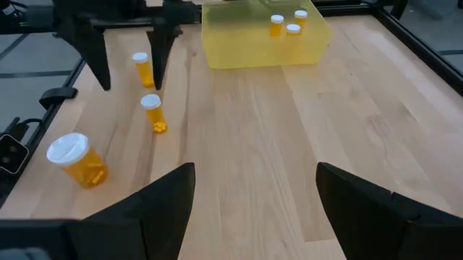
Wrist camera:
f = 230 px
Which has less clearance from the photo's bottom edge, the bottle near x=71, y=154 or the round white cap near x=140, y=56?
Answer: the bottle
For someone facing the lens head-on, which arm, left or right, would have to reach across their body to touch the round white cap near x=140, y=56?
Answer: left
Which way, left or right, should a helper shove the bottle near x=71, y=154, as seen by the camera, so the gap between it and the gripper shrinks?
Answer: right
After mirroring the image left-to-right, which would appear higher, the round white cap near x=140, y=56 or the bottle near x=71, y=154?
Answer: the round white cap
